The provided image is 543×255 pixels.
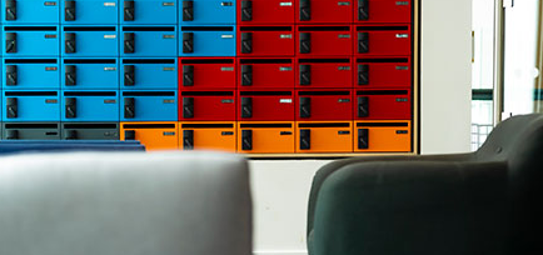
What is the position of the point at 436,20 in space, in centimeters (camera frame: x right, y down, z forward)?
(96, -62, 589)

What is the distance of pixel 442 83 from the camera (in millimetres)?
5886

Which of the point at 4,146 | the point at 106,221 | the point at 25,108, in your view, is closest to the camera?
the point at 106,221

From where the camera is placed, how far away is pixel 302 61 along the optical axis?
5811 millimetres

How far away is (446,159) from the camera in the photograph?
3.63m

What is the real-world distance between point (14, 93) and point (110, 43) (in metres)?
0.62

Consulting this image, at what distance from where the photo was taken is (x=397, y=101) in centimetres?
586

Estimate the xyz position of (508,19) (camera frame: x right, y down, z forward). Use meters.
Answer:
(1.33, -0.61, 5.68)

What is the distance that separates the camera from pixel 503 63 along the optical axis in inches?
223

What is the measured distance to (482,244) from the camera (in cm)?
297

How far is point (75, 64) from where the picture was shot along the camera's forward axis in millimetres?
5646

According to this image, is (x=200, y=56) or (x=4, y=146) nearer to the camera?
(x=4, y=146)

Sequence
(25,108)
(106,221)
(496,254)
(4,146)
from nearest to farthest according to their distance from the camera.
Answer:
(106,221), (496,254), (4,146), (25,108)

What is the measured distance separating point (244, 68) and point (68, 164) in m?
4.29

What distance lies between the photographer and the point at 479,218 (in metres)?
2.98

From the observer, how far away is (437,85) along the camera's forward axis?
232 inches

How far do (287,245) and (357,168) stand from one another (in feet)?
9.20

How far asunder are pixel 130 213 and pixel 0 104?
4338 mm

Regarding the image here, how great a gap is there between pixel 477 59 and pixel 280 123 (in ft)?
12.2

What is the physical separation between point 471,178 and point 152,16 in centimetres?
309

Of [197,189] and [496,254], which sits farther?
[496,254]

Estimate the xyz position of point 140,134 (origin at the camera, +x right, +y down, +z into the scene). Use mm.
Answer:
(-759, 39, 5710)
